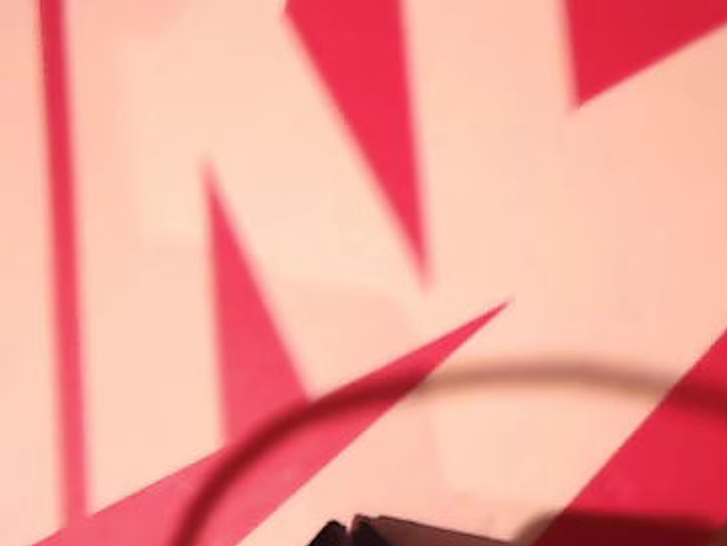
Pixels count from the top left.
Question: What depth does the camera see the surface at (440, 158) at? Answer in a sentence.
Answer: Measured from the camera, the surface at (440, 158) is 14.5 cm away.

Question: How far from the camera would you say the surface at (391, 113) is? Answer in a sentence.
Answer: In camera coordinates, the surface at (391, 113) has a depth of 14.9 cm.

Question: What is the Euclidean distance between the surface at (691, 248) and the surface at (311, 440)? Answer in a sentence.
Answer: The 3D distance between the surface at (691, 248) and the surface at (311, 440) comes to 6.3 cm.

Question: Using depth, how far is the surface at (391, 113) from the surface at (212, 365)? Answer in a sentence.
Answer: The distance of the surface at (391, 113) from the surface at (212, 365) is about 5.0 cm.

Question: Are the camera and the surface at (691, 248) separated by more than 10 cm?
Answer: yes

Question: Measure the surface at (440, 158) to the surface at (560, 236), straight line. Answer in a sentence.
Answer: The segment joining the surface at (440, 158) and the surface at (560, 236) has a length of 2.3 cm.

